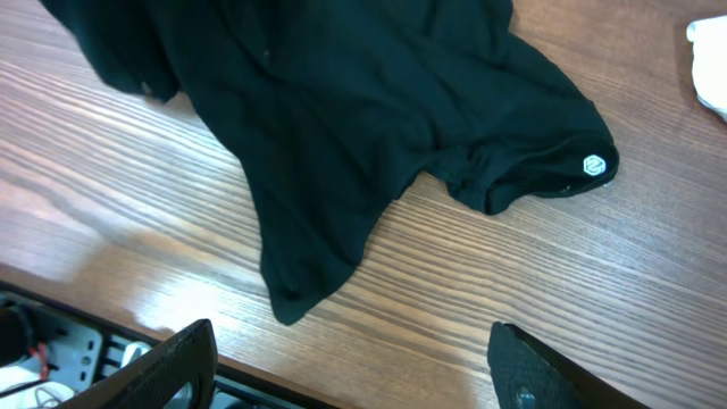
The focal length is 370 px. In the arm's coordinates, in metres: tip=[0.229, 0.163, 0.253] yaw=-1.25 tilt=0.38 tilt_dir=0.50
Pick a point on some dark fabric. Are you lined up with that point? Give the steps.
Dark fabric: pixel (357, 92)
Where the gripper would land: (381, 225)
Gap right in the image ≈ -0.021 m
Gap up in the image ≈ 0.119 m
Image right, in the arm's axes = (cos(yaw), sin(yaw)) = (cos(-1.25), sin(-1.25)) = (0.315, -0.949)
Image up, in the arm's axes = (-sin(yaw), cos(yaw)) = (0.949, 0.315)
Move = gap right · image right + gap up · image up = -0.021 · (0.315, -0.949) + 0.119 · (0.949, 0.315) = (0.106, 0.057) m
Target = tip + move = (0.229, 0.163) + (0.106, 0.057) = (0.335, 0.220) m
Distance to move = √(0.106² + 0.057²) = 0.120 m
Lined up (within 0.02 m)? 0.120 ≥ 0.02, so no
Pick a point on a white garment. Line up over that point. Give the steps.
White garment: pixel (705, 30)
Where the gripper would land: (381, 225)
Gap right in the image ≈ 0.276 m
Gap up in the image ≈ 0.171 m
Image right, in the arm's axes = (cos(yaw), sin(yaw)) = (cos(-1.25), sin(-1.25)) = (0.315, -0.949)
Image up, in the arm's axes = (-sin(yaw), cos(yaw)) = (0.949, 0.315)
Move = gap right · image right + gap up · image up = 0.276 · (0.315, -0.949) + 0.171 · (0.949, 0.315) = (0.249, -0.208) m
Target = tip + move = (0.229, 0.163) + (0.249, -0.208) = (0.478, -0.045) m
Distance to move = √(0.249² + (-0.208)²) = 0.324 m
Lined up before the move (within 0.02 m)? 0.324 ≥ 0.02, so no
